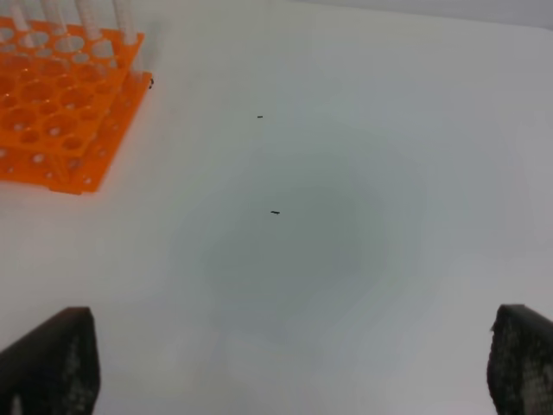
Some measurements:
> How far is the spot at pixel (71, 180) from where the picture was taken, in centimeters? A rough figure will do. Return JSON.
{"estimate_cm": 47}
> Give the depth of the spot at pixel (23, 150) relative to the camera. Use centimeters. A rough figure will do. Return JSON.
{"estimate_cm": 46}
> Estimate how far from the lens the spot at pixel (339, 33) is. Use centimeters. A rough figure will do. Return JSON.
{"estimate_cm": 65}
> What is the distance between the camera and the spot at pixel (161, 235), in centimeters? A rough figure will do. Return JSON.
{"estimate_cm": 45}
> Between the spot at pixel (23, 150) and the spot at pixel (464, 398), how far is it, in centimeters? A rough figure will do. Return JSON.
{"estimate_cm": 41}
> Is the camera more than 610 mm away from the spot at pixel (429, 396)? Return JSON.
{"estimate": false}
